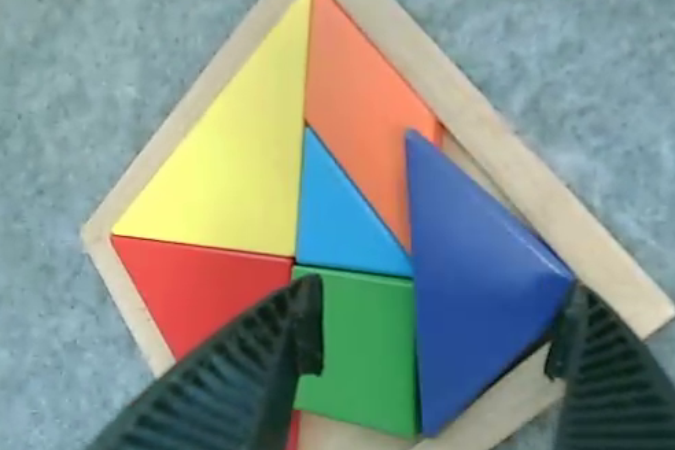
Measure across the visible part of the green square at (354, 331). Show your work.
True size ≈ 3.5 cm
Edges: (354, 271), (356, 422)
Size in the image = √((356 − 354)² + (422 − 271)²) = 151 px
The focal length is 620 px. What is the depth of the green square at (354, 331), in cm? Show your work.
Depth = focal length × true size / size in the image = 620 × 3.5 / 151 = 14.4 cm
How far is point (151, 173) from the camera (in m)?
0.180
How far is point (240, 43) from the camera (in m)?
0.165
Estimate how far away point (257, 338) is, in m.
0.105
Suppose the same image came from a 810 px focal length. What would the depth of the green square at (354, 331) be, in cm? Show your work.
Depth = focal length × true size / size in the image = 810 × 3.5 / 151 = 18.8 cm
